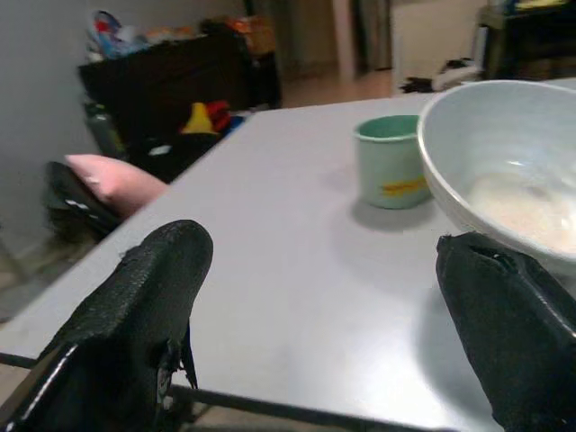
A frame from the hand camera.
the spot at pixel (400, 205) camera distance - 0.376 m
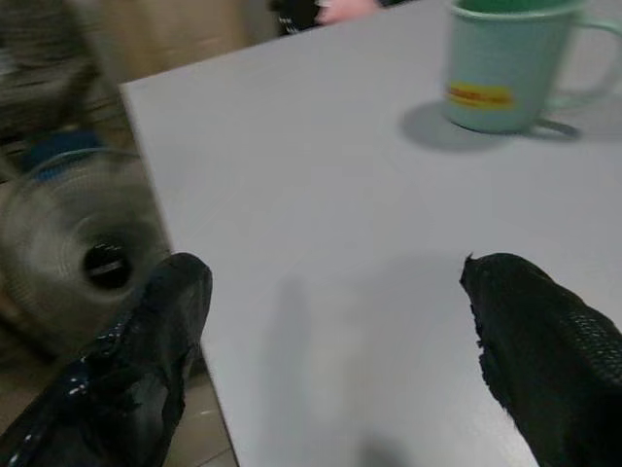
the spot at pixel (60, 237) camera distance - 0.799 m
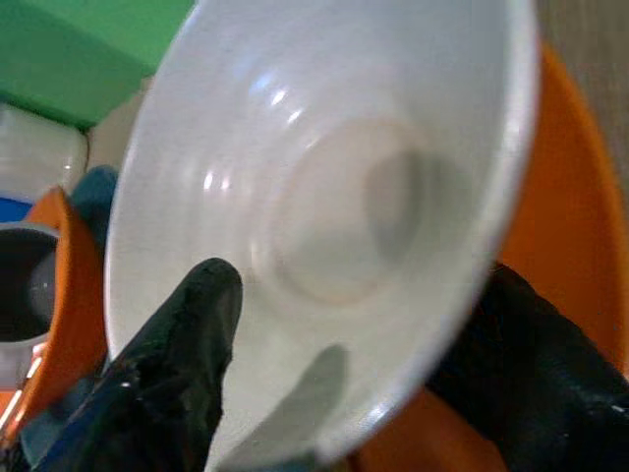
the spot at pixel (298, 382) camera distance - 0.126 m
